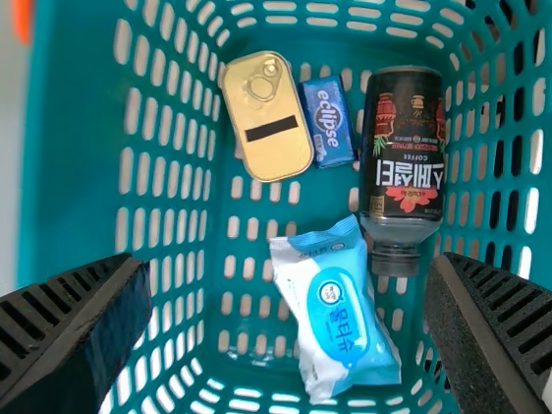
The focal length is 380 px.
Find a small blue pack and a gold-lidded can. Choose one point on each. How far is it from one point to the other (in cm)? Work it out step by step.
Small blue pack: at (321, 95), depth ≈ 32.9 cm
Gold-lidded can: at (258, 88), depth ≈ 30.4 cm
Offset across the image ≈ 5.1 cm
Depth offset = 32.9 - 30.4 = 2.5 cm
Straight-line distance = √(offset across the image² + depth offset²) = √(5.1² + 2.5²) = 5.7 cm
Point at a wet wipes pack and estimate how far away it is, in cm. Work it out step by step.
Location: (348, 349)
Edges: (311, 232), (355, 383)
Span in the image = √((355 - 311)² + (383 - 232)²) = 157 px
Actual span ≈ 13.6 cm
Depth = focal length · actual span / span in the image = 380 · 13.6 / 157 = 32.9 cm
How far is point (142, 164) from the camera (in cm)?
22.9
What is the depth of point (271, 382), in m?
0.356
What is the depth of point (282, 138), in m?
0.306
